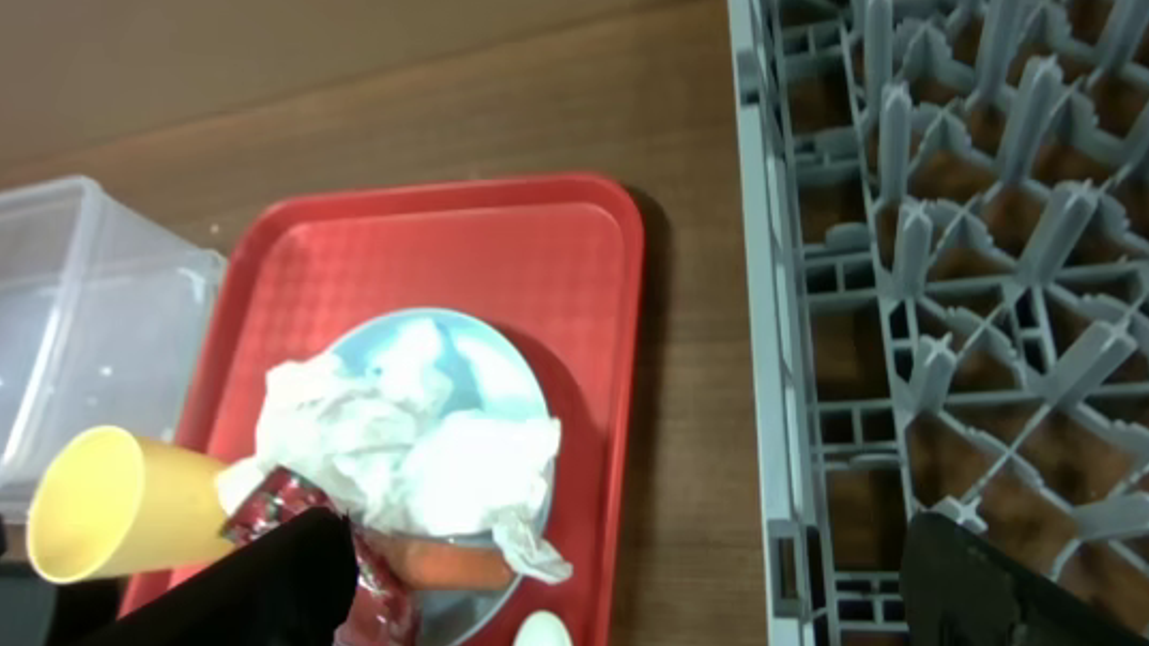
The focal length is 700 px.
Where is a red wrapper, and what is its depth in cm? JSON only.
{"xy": [375, 636], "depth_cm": 31.9}
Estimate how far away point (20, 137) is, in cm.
60.8
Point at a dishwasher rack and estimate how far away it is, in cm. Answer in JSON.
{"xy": [1025, 90], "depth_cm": 26.4}
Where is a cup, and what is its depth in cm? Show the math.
Location: (150, 508)
Edge pixels: (114, 426), (135, 572)
Size in pixels = sqrt((135 - 114)**2 + (572 - 426)**2) = 148 px
Physical size ~ 7.5 cm
Depth = focal length * physical size / size in pixels = 700 * 7.5 / 148 = 35.5 cm
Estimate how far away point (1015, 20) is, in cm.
29.5
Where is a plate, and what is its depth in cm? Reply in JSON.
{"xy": [488, 373], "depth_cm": 38.3}
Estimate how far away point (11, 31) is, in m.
0.48
